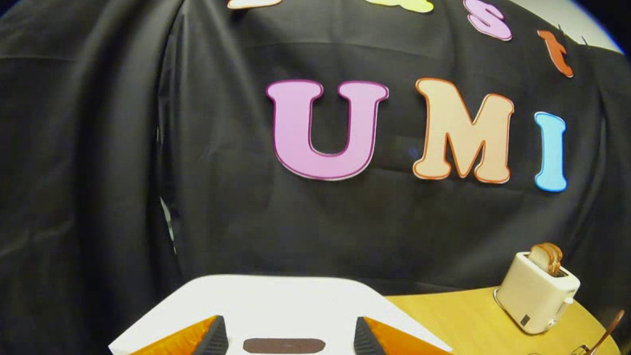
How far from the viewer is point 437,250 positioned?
64.2cm

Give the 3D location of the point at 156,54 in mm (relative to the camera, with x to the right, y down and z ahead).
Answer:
(-398, -390, 506)

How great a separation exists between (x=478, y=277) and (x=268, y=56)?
0.958m

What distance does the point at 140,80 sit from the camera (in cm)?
48.0

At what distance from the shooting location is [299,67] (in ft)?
2.021

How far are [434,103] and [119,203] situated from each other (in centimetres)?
80.0

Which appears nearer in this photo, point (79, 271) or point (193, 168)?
point (79, 271)

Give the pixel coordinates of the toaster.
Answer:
(536, 290)

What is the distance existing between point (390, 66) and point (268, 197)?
19.68 inches

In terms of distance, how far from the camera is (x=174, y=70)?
561 mm

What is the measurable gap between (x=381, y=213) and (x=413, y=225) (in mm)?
97

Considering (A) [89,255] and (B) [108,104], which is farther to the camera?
(B) [108,104]

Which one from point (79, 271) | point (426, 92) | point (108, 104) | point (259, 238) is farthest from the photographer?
point (259, 238)

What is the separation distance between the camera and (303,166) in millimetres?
633

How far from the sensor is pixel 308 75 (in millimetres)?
616

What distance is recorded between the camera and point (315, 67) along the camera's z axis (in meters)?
0.612

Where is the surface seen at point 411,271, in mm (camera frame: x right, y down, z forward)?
(281, 292, 652)

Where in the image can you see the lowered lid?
(277,303)

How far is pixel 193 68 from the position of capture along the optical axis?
581mm

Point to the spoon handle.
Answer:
[608,332]
